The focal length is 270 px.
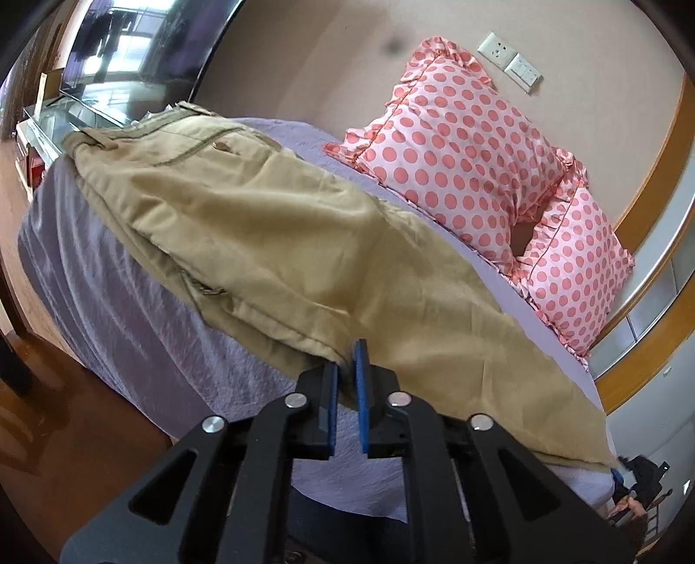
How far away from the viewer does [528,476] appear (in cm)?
4.2

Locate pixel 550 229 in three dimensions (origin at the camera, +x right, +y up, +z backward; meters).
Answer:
(0.527, 0.142, -0.532)

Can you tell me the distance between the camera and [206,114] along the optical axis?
0.702ft

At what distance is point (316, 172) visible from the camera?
0.215 m

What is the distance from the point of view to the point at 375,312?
166mm

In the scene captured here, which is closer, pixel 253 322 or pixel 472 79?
pixel 253 322

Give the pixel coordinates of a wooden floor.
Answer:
[65, 412]

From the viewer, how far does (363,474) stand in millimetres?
175

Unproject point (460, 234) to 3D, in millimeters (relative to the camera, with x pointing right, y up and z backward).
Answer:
(221, 96, -478)

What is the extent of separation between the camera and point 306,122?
0.604 metres

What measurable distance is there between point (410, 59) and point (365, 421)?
725mm

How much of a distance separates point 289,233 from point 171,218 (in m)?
0.066

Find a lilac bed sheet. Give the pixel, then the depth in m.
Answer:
[143, 339], 0.150 m

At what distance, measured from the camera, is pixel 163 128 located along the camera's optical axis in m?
0.166

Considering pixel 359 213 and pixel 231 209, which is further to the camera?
pixel 359 213

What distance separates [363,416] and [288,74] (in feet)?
2.543

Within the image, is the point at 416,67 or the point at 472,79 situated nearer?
the point at 472,79

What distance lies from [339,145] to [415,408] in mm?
498

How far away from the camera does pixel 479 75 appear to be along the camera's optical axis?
440 millimetres
